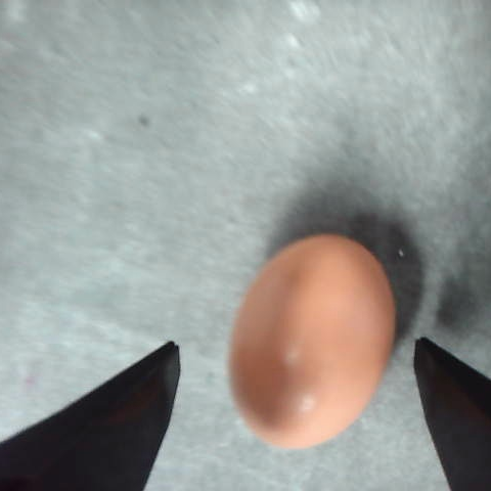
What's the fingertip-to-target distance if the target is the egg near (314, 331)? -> roughly 1.5 cm
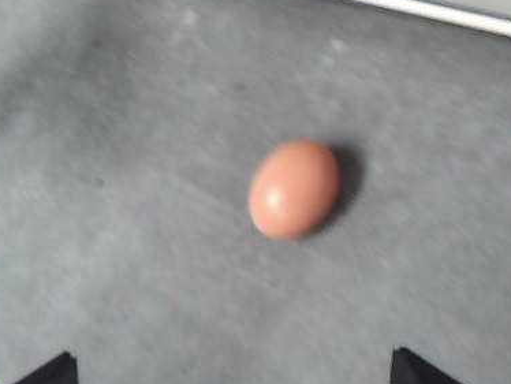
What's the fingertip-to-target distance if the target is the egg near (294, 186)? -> roughly 21.4 cm
